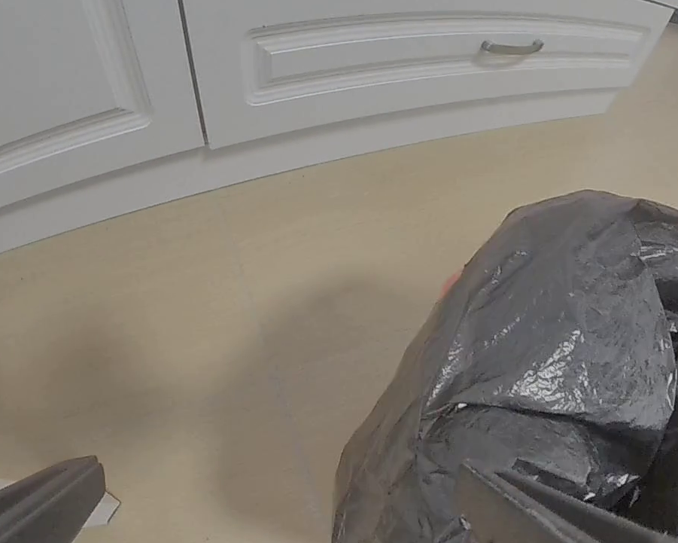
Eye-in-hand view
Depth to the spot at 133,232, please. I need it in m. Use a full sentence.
The z-distance from the camera to the spot at 133,232 is 0.440 meters.
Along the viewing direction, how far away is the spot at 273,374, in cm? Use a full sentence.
The range from the camera to the spot at 273,374 is 37.8 centimeters.
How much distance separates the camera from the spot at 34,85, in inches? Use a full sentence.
The camera is separated from the spot at 34,85 by 10.2 inches.
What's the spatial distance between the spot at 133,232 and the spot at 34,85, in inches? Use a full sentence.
A string stretched from the spot at 133,232 to the spot at 34,85 would measure 8.5 inches.
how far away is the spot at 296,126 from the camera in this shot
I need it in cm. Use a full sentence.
Relative to the camera, the spot at 296,126 sits at a depth of 43.9 centimeters.
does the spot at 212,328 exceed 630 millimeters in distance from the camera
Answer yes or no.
no
